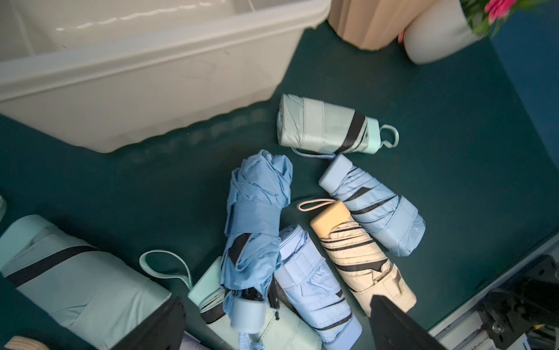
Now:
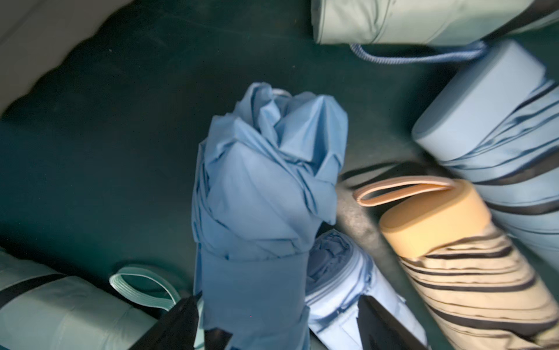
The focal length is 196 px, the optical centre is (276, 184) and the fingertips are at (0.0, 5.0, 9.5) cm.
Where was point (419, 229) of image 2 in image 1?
[325, 219]
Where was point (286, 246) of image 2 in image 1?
[274, 198]
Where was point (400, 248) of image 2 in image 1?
[319, 231]
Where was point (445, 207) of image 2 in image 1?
[333, 208]
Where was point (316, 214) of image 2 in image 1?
[283, 192]
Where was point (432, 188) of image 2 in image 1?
[328, 202]
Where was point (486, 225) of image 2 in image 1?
[349, 216]
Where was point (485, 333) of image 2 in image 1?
[362, 273]
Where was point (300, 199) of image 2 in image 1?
[278, 185]
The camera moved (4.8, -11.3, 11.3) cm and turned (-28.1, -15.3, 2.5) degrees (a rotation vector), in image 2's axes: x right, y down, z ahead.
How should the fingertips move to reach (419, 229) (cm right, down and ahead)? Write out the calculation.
In image 1: (325, 219)
Lens distortion: small
Corrected for the turn = (325, 219) rotated by (28.1, 15.3, -2.5) degrees = (390, 114)
Shift in y = 114 − 229 = -115 px
Pixels from centre = 114 − 184 = -70 px
Depth = (focal length × move down − pixels from centre × move ahead) / shift = (196 × (-11.3) − (-70) × 11.3) / (-115) = (-2214.8 − (-791)) / (-115) = -1423.8 / (-115) = 12.4 cm
Right of the camera ≈ 9.1 cm
Down from the camera ≈ 2.6 cm
Offset = (right, down, depth) − fingertips = (9.1, 2.6, 12.4) − (0.0, 5.0, 9.5) = (9.1, -2.4, 2.9) cm
Between the fingers? no
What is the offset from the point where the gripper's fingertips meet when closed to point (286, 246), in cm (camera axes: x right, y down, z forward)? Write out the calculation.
In image 1: (274, 198)
Lens distortion: small
Corrected for the turn = (274, 198) rotated by (28.1, 15.3, -2.5) degrees = (329, 93)
Shift in y = 93 − 246 = -153 px
Pixels from centre = 93 − 184 = -91 px
Depth = (focal length × move down − pixels from centre × move ahead) / shift = (196 × (-11.3) − (-91) × 11.3) / (-153) = (-2214.8 − (-1028.3)) / (-153) = -1186.5 / (-153) = 7.8 cm
Right of the camera = (x − centre x) × depth / focal length = (286 − 276) × 7.8 / 196 = 0.4 cm
Down from the camera = (y − centre y) × depth / focal length = (246 − 184) × 7.8 / 196 = 2.5 cm
Offset = (right, down, depth) − fingertips = (0.4, 2.5, 7.8) − (0.0, 5.0, 9.5) = (0.4, -2.5, -1.7) cm
Between the fingers? no
